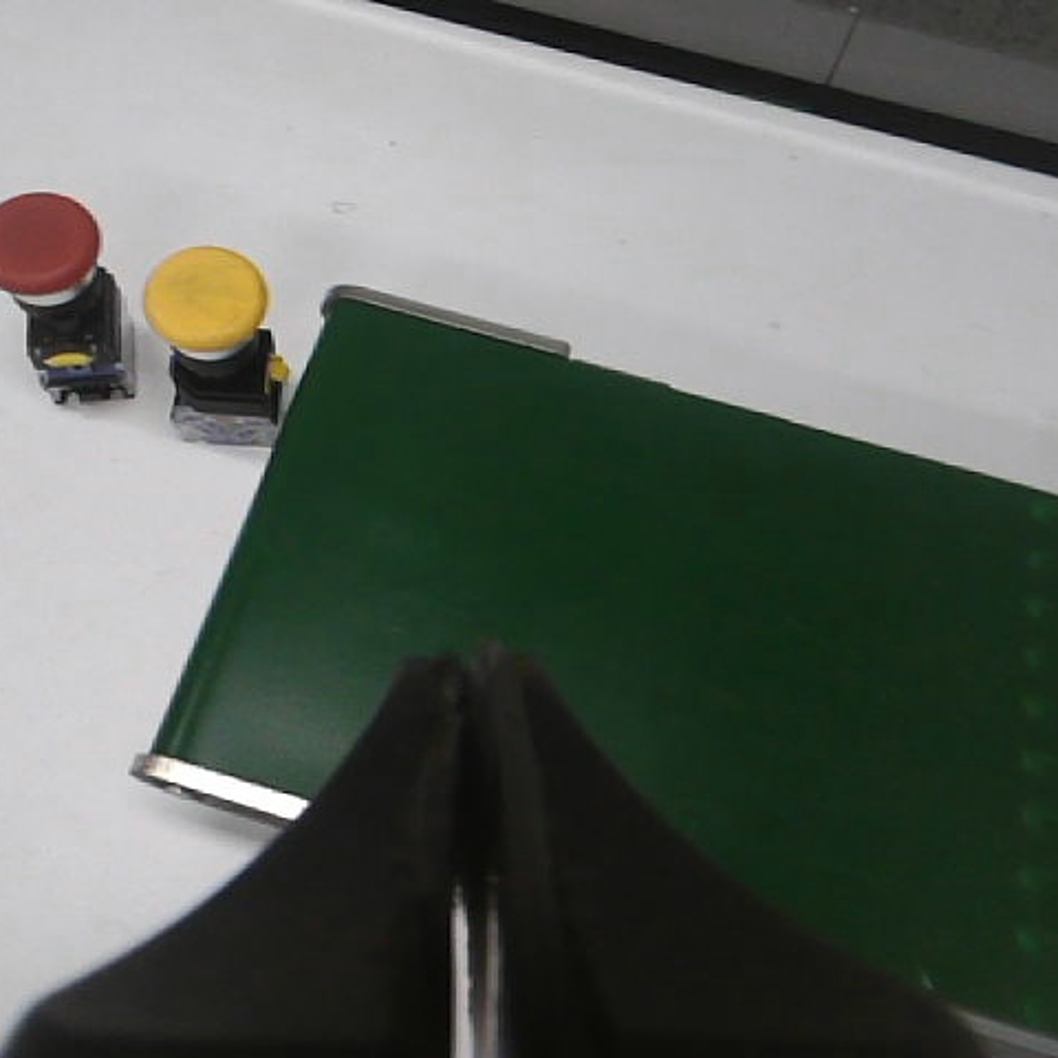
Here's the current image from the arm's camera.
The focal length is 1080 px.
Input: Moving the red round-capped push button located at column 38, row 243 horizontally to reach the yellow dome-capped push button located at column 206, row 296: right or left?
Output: right
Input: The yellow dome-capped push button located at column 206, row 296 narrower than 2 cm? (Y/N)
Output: N
